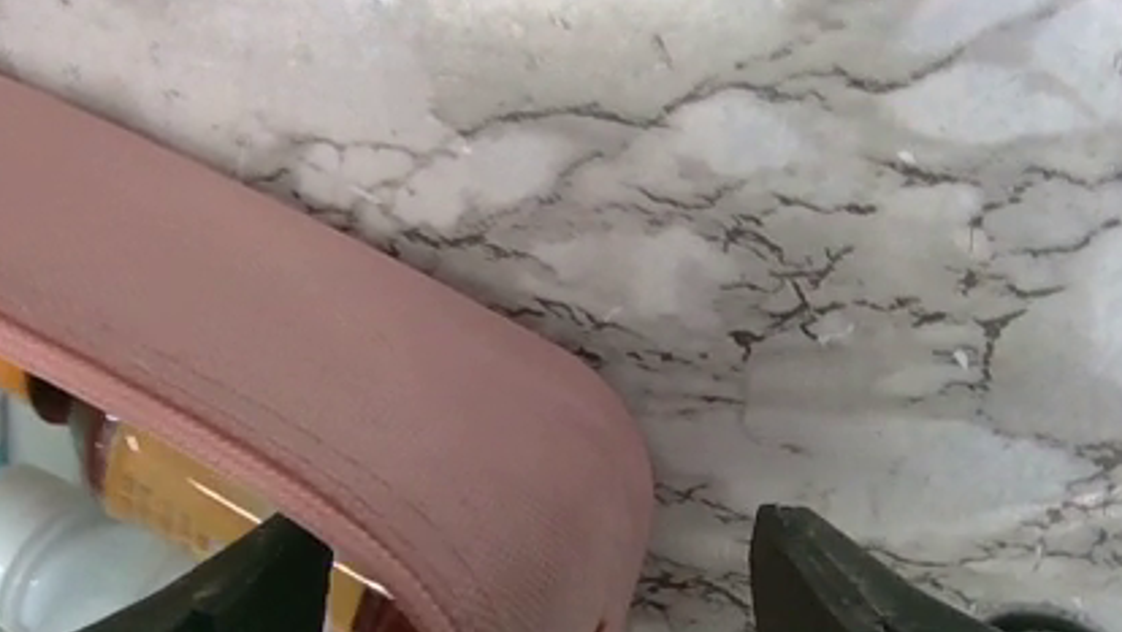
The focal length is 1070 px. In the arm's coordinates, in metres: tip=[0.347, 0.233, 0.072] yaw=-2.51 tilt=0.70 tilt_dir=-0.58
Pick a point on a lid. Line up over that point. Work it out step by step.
Lid: pixel (25, 503)
Spot straight below the gripper: (539, 523)
Gap right in the picture ≈ -0.108 m
Gap up in the picture ≈ -0.014 m
Picture right, in the arm's axes = (cos(yaw), sin(yaw)) = (cos(-2.51), sin(-2.51)) = (-0.807, -0.590)
Picture up, in the arm's axes = (-sin(yaw), cos(yaw)) = (0.590, -0.807)
Move = gap right * picture right + gap up * picture up = -0.108 * (-0.807, -0.590) + (-0.014) * (0.590, -0.807) = (0.079, 0.075) m
Target = tip + move = (0.347, 0.233) + (0.079, 0.075) = (0.426, 0.308) m
Length of the move = sqrt(0.079^2 + 0.075^2) = 0.109 m
Lined up already (within 0.02 m)? 0.109 >= 0.02, so no
